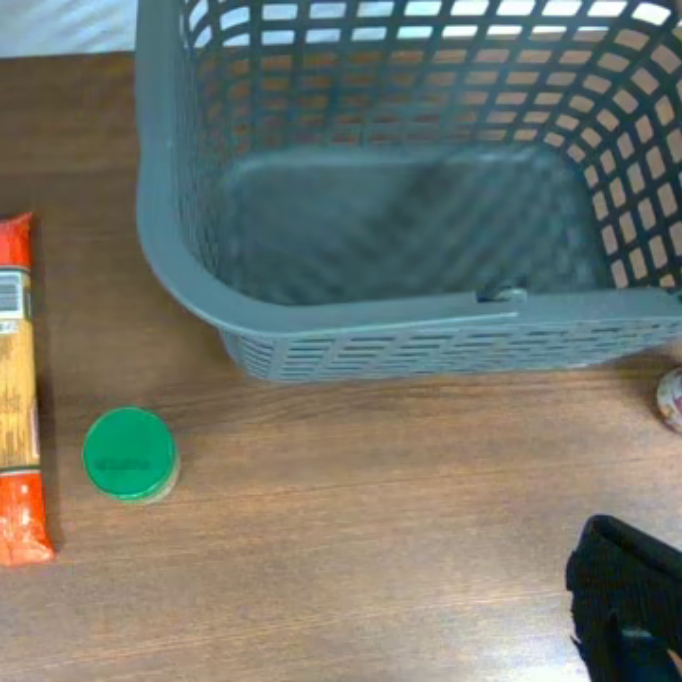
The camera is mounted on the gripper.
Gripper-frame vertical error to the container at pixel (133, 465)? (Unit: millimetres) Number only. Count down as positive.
203
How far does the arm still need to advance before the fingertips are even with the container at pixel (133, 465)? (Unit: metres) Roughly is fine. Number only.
0.29
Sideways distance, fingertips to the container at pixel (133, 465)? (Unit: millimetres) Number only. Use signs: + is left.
90
